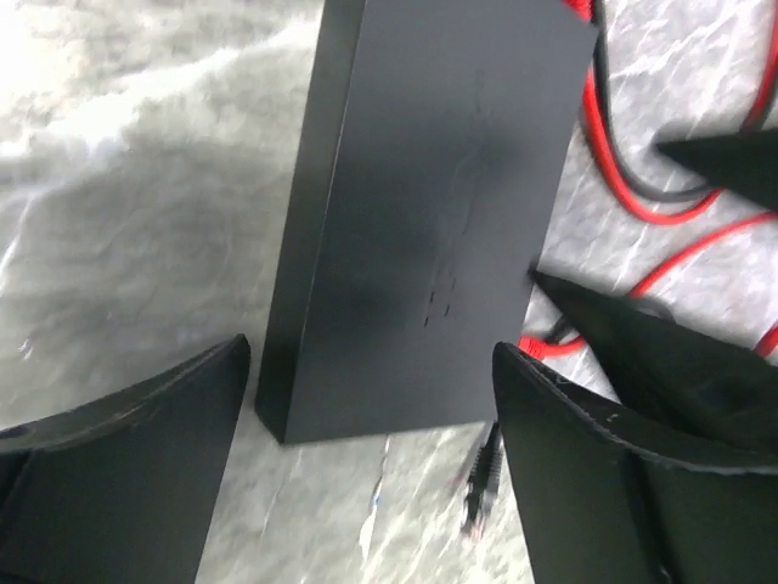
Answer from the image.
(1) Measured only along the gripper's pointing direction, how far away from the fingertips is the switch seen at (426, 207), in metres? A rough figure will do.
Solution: 0.04 metres
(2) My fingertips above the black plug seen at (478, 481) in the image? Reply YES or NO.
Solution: YES
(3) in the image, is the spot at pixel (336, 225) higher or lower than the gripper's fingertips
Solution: higher
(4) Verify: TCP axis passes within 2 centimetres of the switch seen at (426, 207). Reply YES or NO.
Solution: NO
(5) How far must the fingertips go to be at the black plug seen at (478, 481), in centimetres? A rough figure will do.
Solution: 12 centimetres
